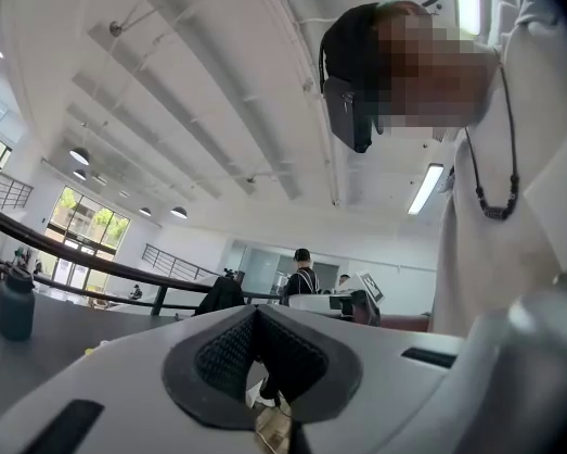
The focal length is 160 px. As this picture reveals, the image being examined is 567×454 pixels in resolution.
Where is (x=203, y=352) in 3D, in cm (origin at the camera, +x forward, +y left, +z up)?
(5.5, 3.3, -5.5)

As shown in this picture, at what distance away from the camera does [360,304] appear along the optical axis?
0.25 meters

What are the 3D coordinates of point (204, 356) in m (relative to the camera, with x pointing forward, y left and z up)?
(0.055, 0.033, -0.057)

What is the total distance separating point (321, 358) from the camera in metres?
0.06

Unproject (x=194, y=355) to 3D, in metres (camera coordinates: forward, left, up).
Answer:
(0.050, 0.034, -0.052)

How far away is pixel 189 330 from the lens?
6.4 cm

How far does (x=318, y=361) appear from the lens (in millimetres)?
60

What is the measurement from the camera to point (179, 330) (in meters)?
0.06

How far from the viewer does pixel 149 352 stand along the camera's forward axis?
44 millimetres

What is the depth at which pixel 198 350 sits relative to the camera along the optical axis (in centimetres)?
5.4

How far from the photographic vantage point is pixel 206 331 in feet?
0.22

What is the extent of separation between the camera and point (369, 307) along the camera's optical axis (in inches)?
9.64
